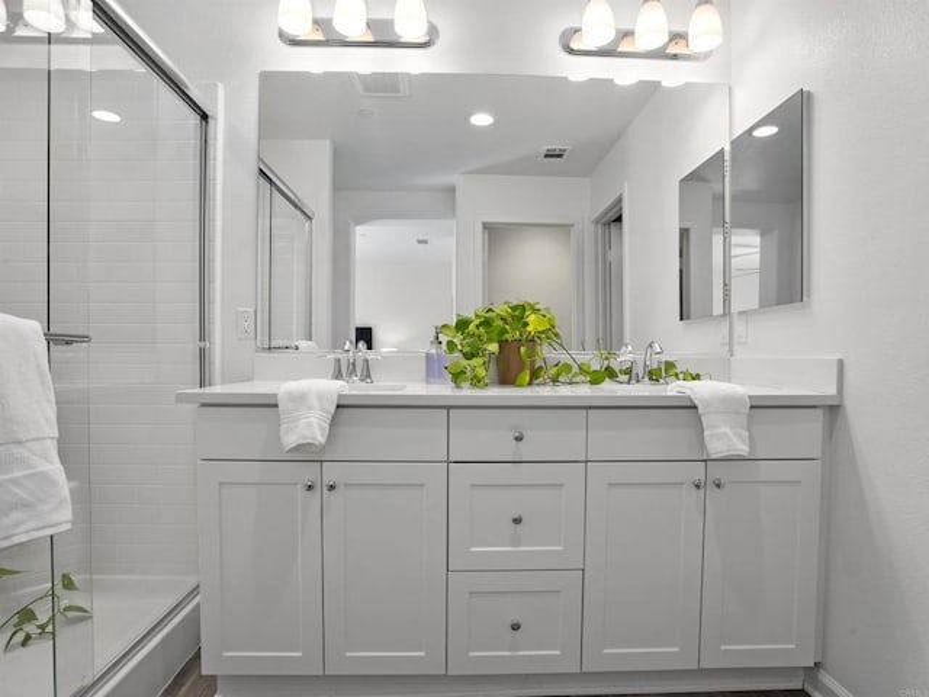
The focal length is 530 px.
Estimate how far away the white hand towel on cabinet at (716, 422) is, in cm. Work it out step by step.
Edge pixels: (669, 392), (747, 392)
True size ~ 19.8 cm
Apparent size = 747 - 669 = 78 px
Distance from the camera = focal length * true size / apparent size = 530 * 19.8 / 78 = 134.5 cm
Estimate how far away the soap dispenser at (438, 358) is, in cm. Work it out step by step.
Edge pixels: (435, 326), (440, 383)
True size ~ 19.3 cm
Apparent size = sqrt((440 - 435)**2 + (383 - 326)**2) = 57 px
Distance from the camera = focal length * true size / apparent size = 530 * 19.3 / 57 = 179.5 cm
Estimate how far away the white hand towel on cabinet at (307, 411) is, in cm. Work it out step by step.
Edge pixels: (311, 379), (311, 448)
True size ~ 16.7 cm
Apparent size = 448 - 379 = 69 px
Distance from the camera = focal length * true size / apparent size = 530 * 16.7 / 69 = 128.3 cm
